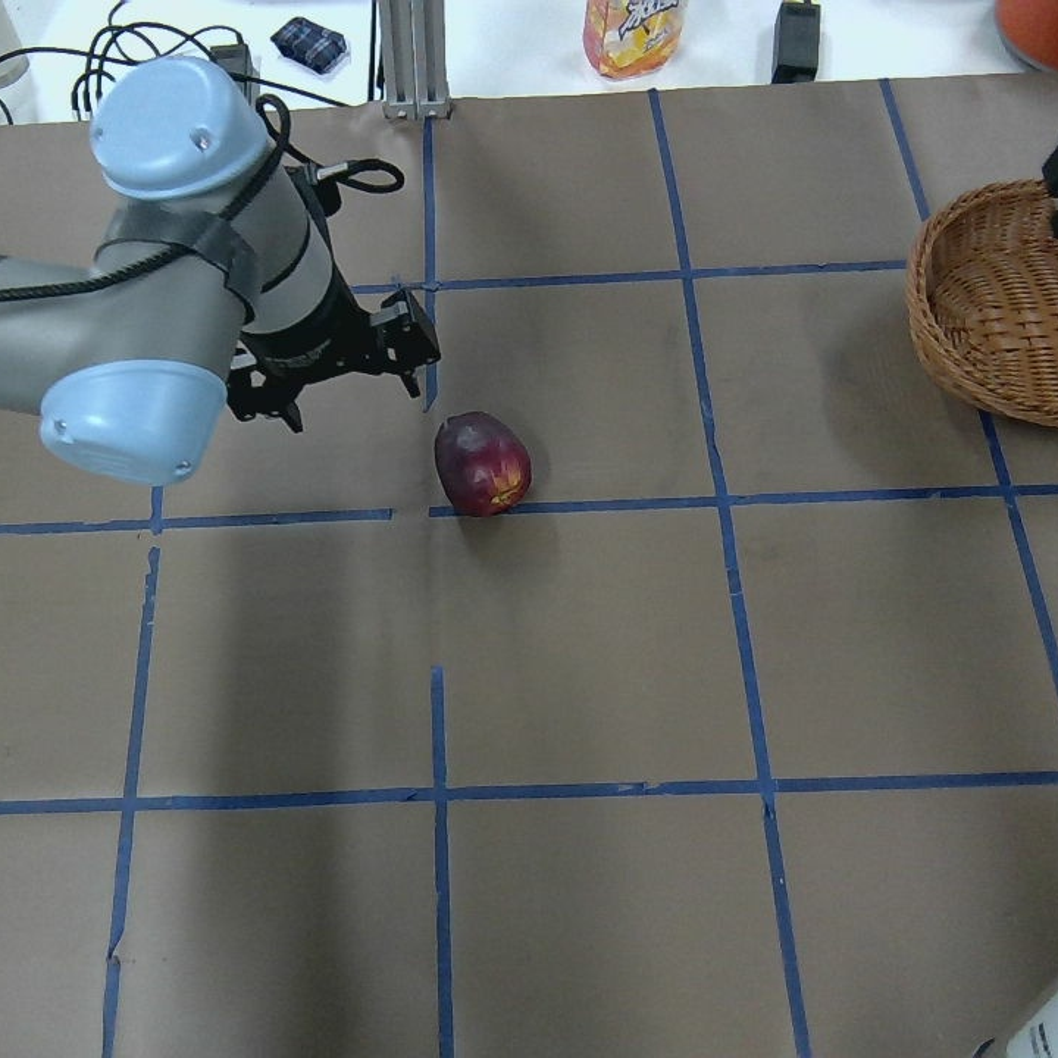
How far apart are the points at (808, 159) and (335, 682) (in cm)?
69.7
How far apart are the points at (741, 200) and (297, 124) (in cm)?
45.2
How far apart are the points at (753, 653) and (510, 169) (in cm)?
53.9
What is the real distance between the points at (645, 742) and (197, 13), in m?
1.036
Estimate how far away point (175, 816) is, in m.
0.792
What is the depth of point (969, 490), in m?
0.866
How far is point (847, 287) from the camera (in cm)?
95.2
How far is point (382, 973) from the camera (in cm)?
73.4
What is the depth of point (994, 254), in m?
0.943
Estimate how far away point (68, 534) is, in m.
0.899
